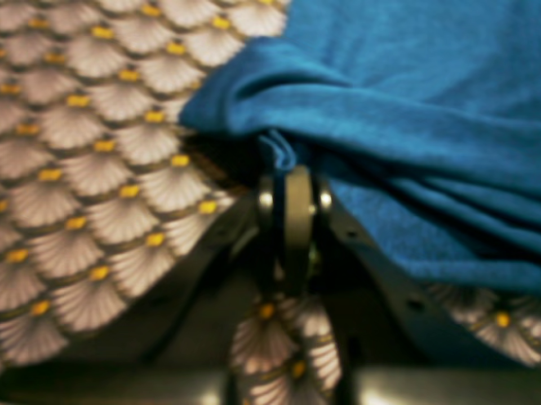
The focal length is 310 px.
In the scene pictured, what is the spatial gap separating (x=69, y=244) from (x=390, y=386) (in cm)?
15.8

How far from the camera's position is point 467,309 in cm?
12.4

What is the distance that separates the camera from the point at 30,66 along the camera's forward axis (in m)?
0.171

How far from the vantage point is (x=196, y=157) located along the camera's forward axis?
154 millimetres

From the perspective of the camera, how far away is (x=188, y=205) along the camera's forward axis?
0.491ft

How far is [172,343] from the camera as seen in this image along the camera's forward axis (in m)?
0.056

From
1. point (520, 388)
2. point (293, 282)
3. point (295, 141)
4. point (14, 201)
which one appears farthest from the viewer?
point (14, 201)

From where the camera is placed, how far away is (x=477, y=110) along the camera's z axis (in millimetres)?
138

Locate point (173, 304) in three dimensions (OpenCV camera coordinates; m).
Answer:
(-0.019, 0.020, 0.061)

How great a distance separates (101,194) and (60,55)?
0.083 meters

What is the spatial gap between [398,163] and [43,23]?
20.5 centimetres

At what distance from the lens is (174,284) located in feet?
0.220

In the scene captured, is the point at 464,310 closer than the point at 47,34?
Yes

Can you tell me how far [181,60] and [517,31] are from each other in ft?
0.564

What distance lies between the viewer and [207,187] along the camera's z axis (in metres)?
0.151

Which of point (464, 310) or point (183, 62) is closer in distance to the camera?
point (464, 310)

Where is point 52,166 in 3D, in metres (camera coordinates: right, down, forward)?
(-0.108, -0.018, 0.158)

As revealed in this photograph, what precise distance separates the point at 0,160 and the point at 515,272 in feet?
0.802

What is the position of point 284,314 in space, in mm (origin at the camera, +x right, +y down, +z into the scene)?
(7, 50, 135)

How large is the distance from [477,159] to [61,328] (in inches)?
7.75

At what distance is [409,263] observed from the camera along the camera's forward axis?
0.410ft

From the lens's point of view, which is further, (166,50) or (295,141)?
(166,50)

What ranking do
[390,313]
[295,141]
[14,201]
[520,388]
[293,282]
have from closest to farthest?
[520,388] < [390,313] < [293,282] < [295,141] < [14,201]
